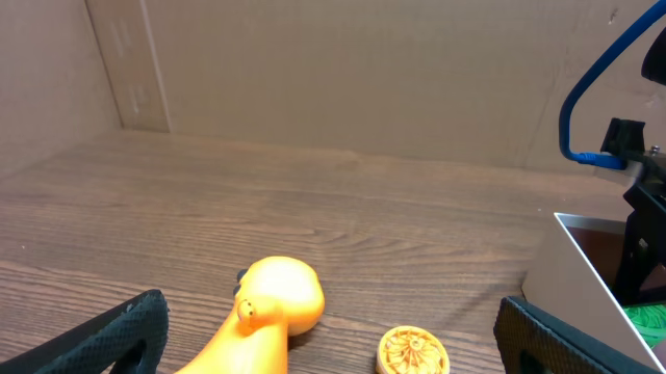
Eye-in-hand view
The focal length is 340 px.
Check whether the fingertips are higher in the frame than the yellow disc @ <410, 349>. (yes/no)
yes
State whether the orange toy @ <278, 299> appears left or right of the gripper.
left
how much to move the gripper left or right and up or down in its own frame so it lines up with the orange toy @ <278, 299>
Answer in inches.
1.5 inches left / 4.1 inches down
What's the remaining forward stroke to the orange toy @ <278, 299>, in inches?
4.3 inches
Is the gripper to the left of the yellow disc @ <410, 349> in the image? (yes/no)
yes
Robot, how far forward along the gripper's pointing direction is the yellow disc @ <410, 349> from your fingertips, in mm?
101 millimetres
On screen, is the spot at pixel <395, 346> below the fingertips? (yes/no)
yes
